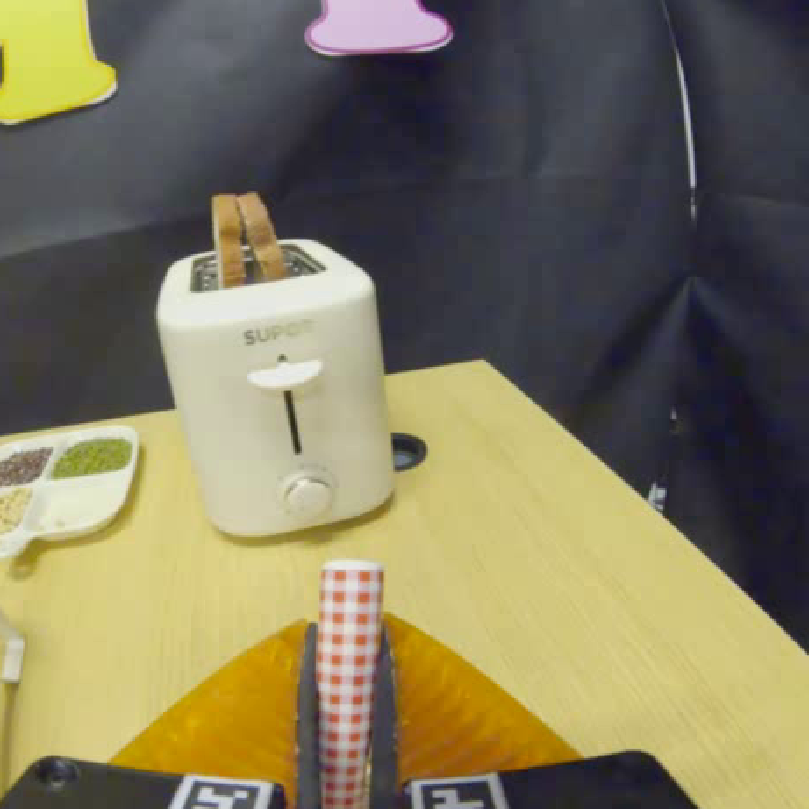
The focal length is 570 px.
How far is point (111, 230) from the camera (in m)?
0.512
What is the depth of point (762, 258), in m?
0.525
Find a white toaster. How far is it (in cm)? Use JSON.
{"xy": [272, 357], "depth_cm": 26.7}
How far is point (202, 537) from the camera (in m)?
0.345
